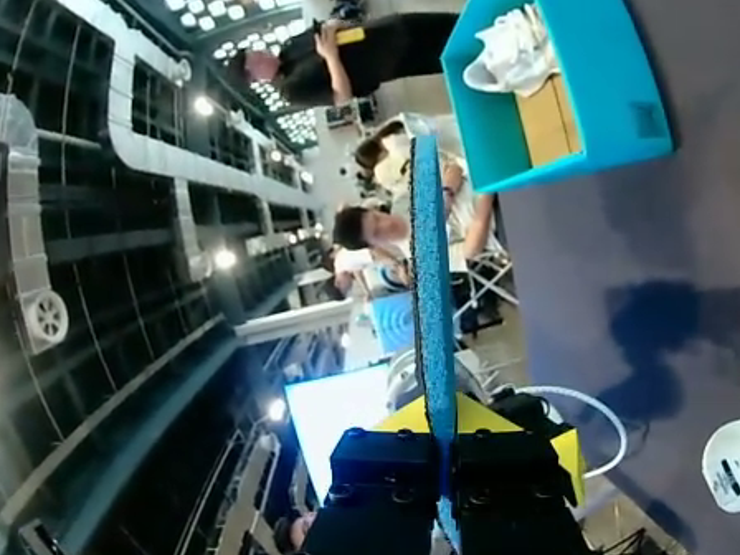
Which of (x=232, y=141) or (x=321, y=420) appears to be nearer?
(x=321, y=420)

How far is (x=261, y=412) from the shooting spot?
22.297ft

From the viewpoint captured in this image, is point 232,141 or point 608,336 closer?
point 608,336

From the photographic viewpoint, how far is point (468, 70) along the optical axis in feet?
1.67

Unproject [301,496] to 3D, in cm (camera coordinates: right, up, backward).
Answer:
(-163.2, -439.7, -602.3)

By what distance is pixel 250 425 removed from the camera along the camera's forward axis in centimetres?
628.9

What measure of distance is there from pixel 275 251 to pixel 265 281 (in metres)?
0.72

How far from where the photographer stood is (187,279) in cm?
579.2

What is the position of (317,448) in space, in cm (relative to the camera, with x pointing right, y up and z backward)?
(-34.1, -97.4, -183.2)

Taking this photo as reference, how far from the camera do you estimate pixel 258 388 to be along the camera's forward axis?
6977 mm

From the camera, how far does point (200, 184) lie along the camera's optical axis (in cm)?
615.8

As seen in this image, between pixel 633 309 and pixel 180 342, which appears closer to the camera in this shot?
pixel 633 309

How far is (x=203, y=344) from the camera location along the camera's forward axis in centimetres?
594.0

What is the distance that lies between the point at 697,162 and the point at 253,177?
8.16 metres

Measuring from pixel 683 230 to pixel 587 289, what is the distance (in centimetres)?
26.7

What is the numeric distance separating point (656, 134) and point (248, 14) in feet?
25.92

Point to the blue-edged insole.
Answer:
(426, 260)

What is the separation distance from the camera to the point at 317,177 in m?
7.44
